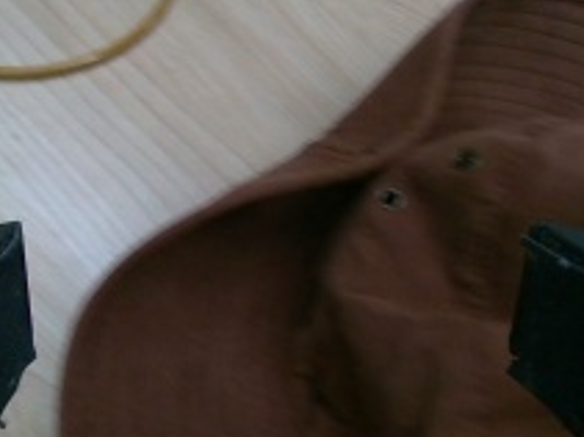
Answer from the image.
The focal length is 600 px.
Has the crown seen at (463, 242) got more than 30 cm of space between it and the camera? nope
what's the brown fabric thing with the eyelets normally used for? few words worn on the head
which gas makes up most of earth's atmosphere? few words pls nitrogen
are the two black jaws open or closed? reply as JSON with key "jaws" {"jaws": "open"}
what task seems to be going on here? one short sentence The gripper seems to be lining up to grasp a brown cap.
